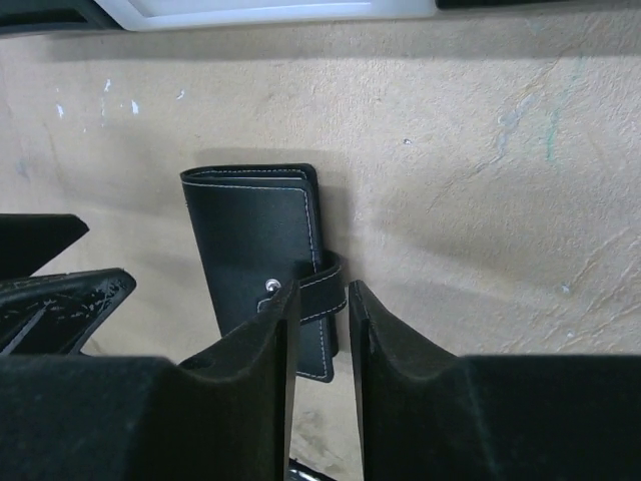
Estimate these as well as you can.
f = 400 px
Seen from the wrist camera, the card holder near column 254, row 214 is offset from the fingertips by 3.1 centimetres left.
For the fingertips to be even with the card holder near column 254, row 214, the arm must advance 4.1 centimetres.
